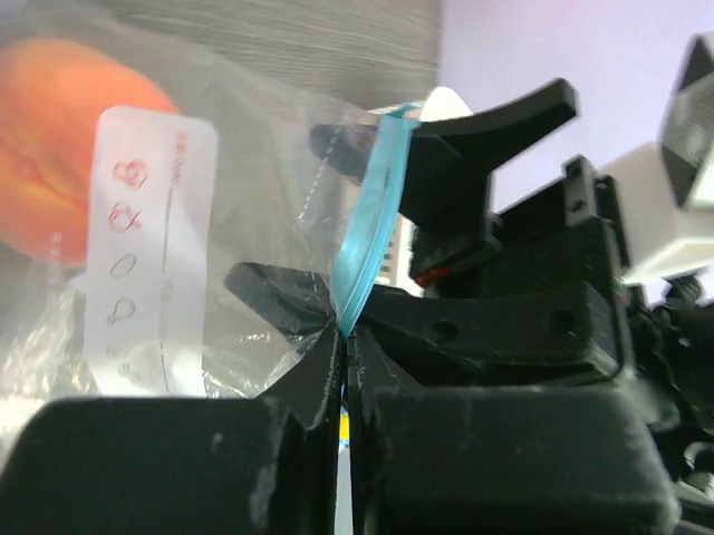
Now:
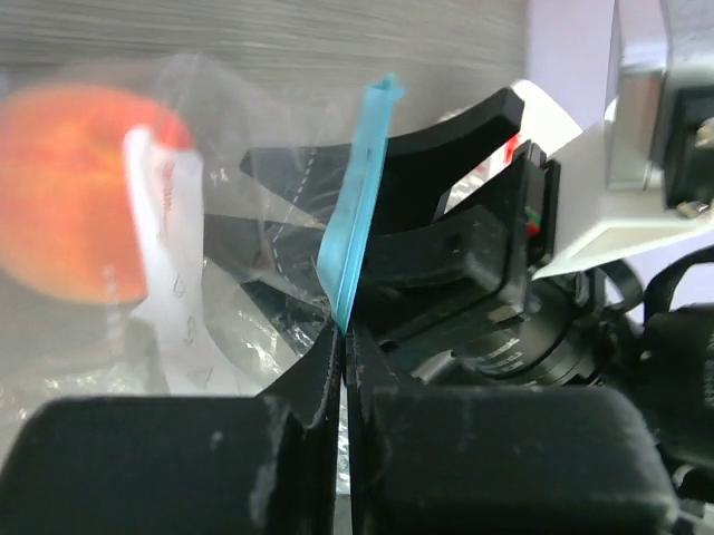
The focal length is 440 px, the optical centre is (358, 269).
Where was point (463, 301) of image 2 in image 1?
moved
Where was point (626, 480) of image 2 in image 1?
on the gripper
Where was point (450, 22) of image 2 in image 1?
[374, 18]
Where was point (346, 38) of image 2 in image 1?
[277, 25]
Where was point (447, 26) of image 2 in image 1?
[372, 21]
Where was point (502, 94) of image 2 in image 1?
moved
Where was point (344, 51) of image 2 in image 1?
[275, 38]
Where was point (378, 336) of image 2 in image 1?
moved
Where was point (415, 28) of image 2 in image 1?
[343, 20]
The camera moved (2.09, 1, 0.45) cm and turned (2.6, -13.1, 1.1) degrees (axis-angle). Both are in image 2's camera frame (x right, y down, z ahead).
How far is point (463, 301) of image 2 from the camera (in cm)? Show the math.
Match in image 1: it moved, so can't triangulate
Depth ≈ 12.2 cm
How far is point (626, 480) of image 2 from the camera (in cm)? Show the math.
Match in image 1: it moves with the camera, so can't triangulate
Depth ≈ 3.0 cm
